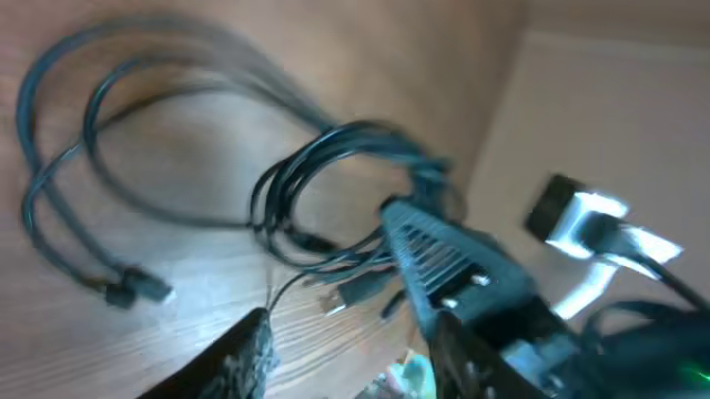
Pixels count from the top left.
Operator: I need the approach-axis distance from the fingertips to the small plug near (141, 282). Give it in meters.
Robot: ~0.097 meters.
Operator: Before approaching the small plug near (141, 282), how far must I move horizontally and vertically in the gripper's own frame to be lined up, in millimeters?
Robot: 126 millimeters to the left, 64 millimeters down.
